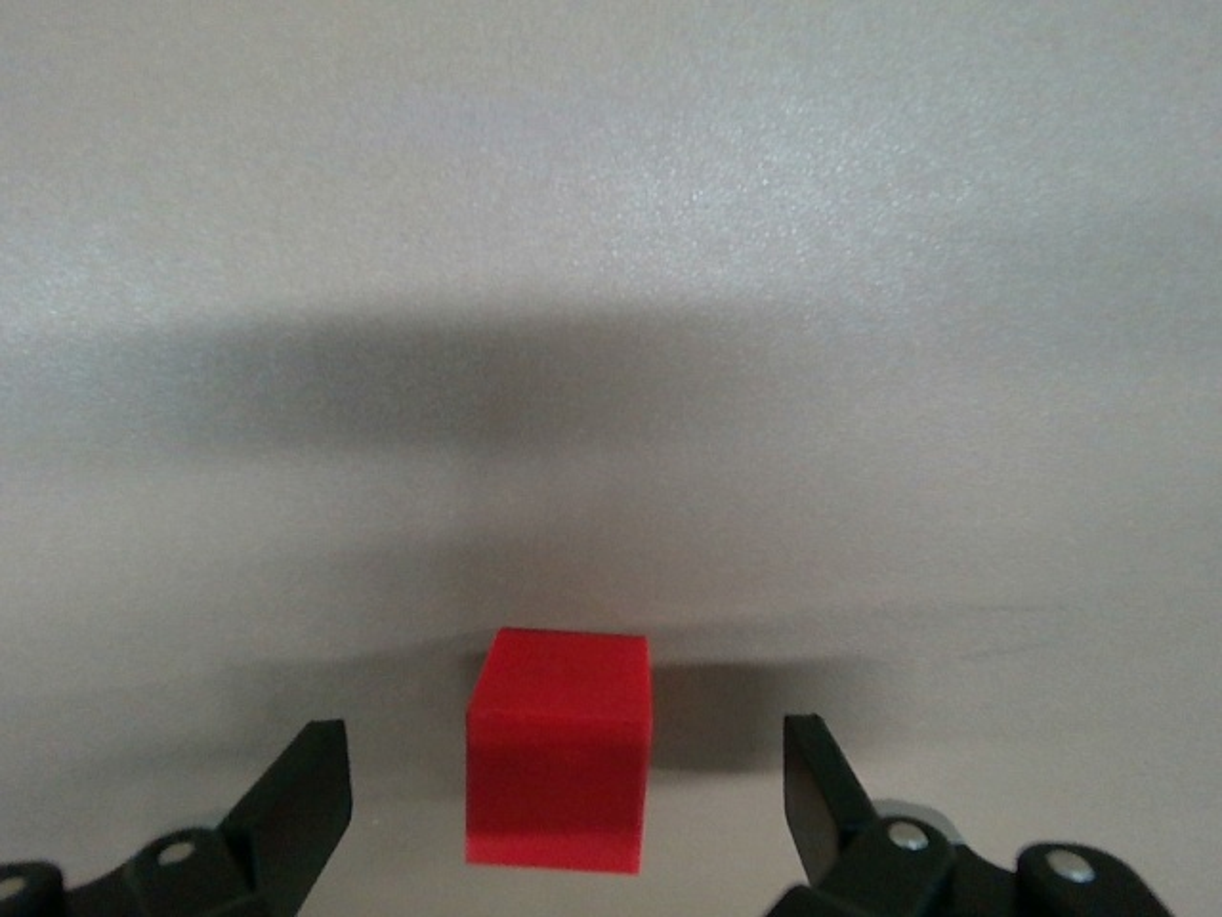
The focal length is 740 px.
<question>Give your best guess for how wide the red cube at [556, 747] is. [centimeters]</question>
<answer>Approximately 3.3 centimeters.</answer>
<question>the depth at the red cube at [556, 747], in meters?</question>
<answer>It's 0.134 meters away.</answer>
